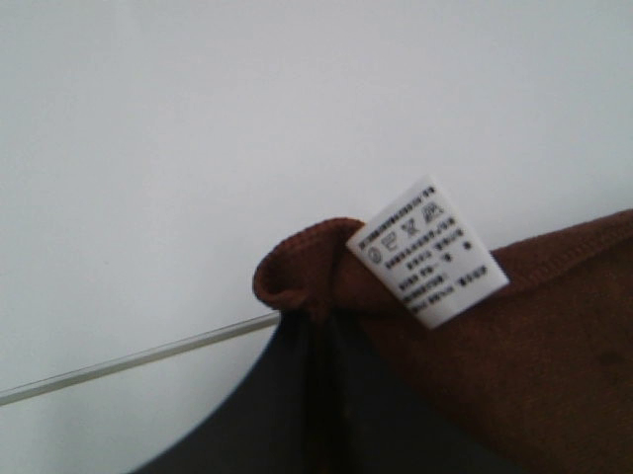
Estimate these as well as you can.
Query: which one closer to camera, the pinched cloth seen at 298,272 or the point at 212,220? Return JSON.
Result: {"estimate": "pinched cloth seen at 298,272"}
